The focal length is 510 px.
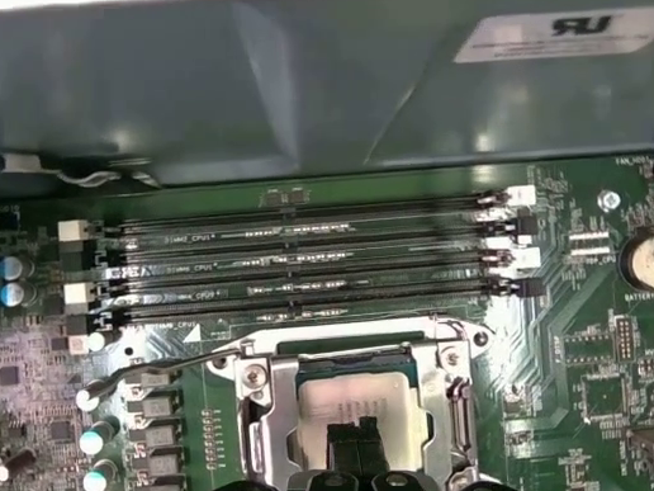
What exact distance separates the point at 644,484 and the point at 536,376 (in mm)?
58

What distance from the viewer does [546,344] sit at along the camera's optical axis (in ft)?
0.604

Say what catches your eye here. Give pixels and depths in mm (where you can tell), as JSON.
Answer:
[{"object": "cpu cover", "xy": [266, 426], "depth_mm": 167}, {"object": "round silvery coin battery", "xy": [653, 260], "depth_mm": 180}, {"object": "green circuit board", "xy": [633, 343], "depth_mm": 186}, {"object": "thin bent wire lever", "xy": [164, 363]}]

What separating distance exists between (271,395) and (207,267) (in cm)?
5.0

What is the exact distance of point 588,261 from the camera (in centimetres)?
18.5

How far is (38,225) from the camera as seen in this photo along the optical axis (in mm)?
177

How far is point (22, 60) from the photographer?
0.245 feet

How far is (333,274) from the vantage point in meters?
0.179

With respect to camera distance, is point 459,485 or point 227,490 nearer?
point 227,490

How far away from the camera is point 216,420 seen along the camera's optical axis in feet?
0.586

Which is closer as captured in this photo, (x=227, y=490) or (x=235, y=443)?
(x=227, y=490)

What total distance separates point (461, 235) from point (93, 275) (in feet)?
0.416

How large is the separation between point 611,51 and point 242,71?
60mm

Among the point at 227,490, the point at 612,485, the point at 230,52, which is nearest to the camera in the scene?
the point at 230,52

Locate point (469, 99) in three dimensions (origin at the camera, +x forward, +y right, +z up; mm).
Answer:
(103, 29, 30)

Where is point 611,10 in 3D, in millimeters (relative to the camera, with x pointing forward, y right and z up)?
(66, 37, 31)

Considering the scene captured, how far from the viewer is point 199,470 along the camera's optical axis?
0.586 feet

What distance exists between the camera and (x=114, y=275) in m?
0.171
